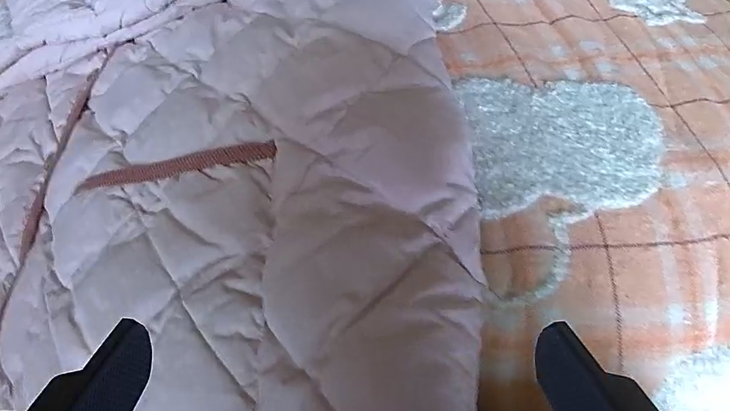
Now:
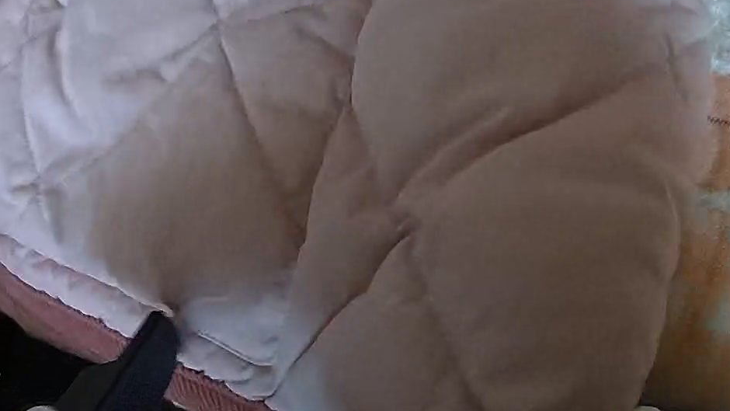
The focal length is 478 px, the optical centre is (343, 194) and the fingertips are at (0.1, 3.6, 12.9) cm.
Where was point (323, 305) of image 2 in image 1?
out of view
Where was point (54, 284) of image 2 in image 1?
out of view
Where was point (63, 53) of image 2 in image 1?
[81, 323]
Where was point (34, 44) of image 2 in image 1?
[56, 318]
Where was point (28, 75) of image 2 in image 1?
[57, 340]
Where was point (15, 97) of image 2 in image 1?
[53, 356]
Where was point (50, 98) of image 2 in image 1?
[79, 353]
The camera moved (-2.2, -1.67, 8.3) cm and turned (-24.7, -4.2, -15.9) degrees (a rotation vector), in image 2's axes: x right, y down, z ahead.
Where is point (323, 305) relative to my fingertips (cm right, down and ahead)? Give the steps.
Same point in image 1: out of view, so can't triangulate
Depth by eye ~ 10.4 cm
Right of the camera = (x - centre x) * depth / focal length = (323 - 343) * 10.4 / 478 = -0.4 cm
Down from the camera = (y - centre y) * depth / focal length = (305 - 194) * 10.4 / 478 = 2.4 cm
Offset = (right, down, depth) - fingertips = (-0.4, 2.4, 10.4) - (0.1, 3.6, 12.9) = (-0.5, -1.2, -2.5) cm
Between the fingers? maybe
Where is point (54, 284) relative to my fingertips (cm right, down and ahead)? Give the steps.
Same point in image 1: out of view, so can't triangulate
Depth by eye ~ 13.5 cm
Right of the camera ~ -9.6 cm
Down from the camera ~ 3.0 cm
Offset = (right, down, depth) - fingertips = (-9.6, 3.0, 13.5) - (0.1, 3.6, 12.9) = (-9.7, -0.6, 0.6) cm
Between the fingers? no
